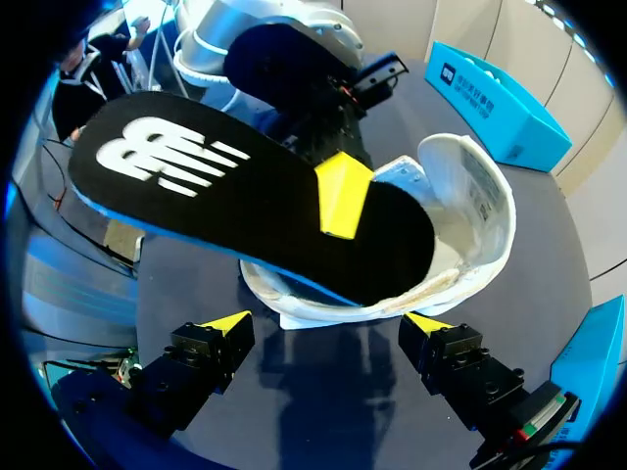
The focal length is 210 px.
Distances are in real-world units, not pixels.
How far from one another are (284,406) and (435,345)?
18.1cm

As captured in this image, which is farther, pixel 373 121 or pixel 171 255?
pixel 373 121

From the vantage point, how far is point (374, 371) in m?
0.17

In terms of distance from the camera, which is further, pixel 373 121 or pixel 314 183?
pixel 373 121

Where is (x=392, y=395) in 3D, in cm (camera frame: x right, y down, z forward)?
(6.7, 15.9, 16.2)

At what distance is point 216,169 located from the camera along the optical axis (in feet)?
0.21

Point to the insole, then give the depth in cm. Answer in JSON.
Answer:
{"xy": [246, 201], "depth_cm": 7.3}

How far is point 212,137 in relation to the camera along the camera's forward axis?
0.06m

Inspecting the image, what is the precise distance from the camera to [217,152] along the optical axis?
0.07 metres

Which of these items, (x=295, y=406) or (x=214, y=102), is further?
(x=214, y=102)

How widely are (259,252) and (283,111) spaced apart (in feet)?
0.39

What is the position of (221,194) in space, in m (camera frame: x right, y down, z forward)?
(-0.038, -0.017, 0.066)

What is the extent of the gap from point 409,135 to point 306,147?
265mm

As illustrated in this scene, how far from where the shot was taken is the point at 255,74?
0.10 m

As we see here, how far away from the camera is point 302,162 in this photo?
0.304 ft

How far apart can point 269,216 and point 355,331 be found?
0.518ft

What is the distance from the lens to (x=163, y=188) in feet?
0.16

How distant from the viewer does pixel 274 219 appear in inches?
3.16
